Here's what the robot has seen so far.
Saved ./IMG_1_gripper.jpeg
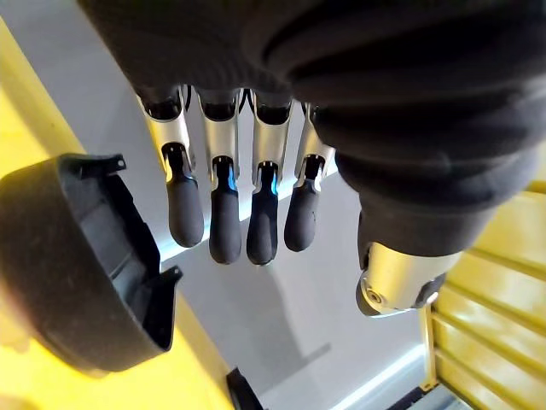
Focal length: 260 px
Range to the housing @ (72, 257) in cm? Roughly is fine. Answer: 10
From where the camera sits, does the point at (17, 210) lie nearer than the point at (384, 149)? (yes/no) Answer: no
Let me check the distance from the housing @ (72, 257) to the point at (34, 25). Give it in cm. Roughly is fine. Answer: 73
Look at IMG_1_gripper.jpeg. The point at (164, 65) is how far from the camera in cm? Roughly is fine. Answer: 7
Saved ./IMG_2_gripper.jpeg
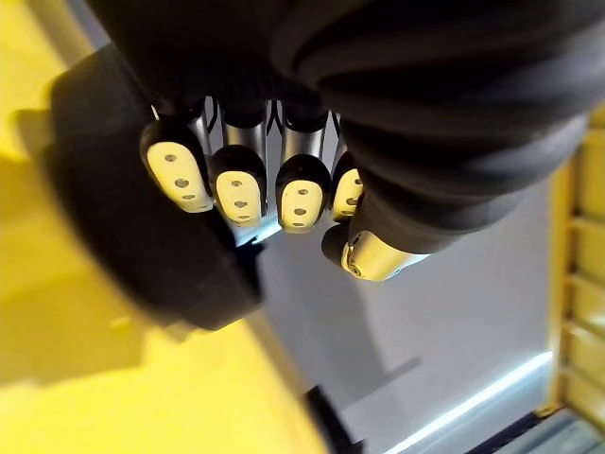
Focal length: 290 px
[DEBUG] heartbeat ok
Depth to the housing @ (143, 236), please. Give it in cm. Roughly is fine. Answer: 12
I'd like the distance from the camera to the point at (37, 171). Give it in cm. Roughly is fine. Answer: 11
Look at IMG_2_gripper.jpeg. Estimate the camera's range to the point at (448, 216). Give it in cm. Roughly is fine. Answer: 6
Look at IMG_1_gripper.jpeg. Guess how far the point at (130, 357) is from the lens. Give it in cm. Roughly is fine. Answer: 15
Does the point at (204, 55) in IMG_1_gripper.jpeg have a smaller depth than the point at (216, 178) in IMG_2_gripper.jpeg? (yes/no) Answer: yes
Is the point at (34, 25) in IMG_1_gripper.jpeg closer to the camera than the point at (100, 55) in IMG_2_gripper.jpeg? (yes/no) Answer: no
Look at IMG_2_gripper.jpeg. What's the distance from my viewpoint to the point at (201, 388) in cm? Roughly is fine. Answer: 16
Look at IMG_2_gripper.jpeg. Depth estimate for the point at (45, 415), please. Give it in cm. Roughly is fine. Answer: 8
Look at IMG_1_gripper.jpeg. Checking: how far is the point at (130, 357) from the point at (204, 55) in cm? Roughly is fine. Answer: 16
